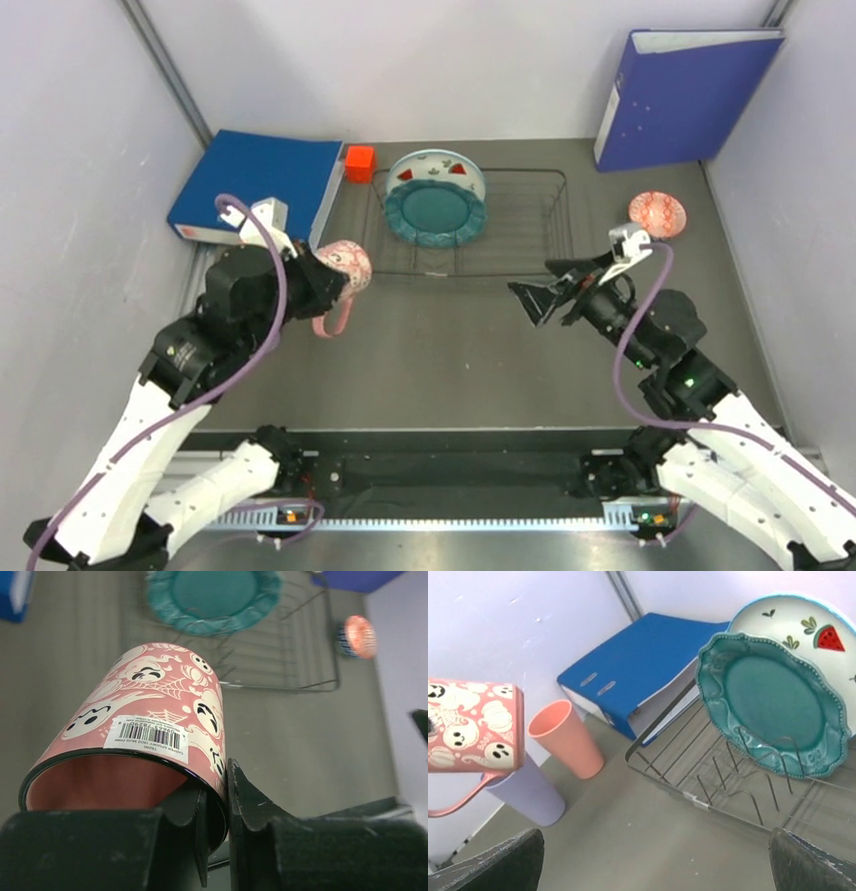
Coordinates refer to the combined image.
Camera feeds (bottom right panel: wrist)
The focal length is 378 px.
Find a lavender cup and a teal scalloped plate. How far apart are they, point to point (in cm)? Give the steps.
Lavender cup: pixel (532, 793), depth ≈ 59.3 cm
Teal scalloped plate: pixel (781, 706), depth ≈ 44.8 cm
Offset in the image plane ≈ 36.4 cm
Depth offset = 59.3 - 44.8 = 14.5 cm
Total distance = sqrt(offset in the image plane^2 + depth offset^2) = sqrt(36.4^2 + 14.5^2) = 39.2 cm
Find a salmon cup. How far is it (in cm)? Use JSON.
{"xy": [564, 739], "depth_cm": 60.4}
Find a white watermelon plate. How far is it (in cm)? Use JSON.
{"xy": [819, 630], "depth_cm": 39.4}
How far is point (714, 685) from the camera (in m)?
0.50
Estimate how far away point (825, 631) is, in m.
0.39
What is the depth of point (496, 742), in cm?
33.6
